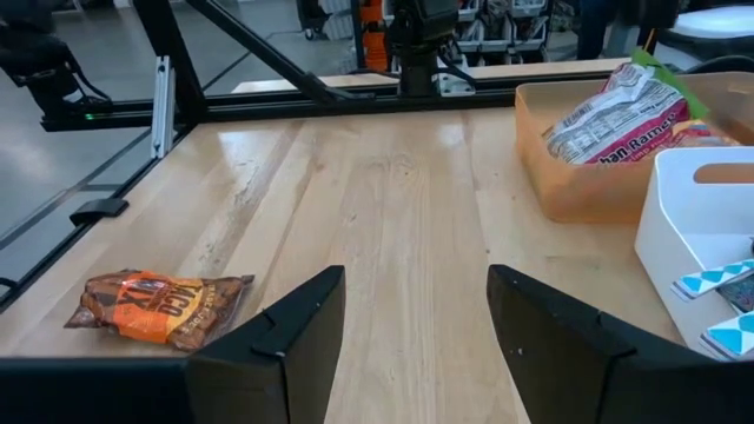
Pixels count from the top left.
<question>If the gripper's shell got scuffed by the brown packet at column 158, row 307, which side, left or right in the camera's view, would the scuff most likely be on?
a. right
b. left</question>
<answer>b</answer>
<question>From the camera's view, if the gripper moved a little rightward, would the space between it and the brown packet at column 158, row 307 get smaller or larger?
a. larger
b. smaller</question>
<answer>a</answer>
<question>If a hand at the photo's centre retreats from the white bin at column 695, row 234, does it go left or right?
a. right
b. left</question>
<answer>b</answer>
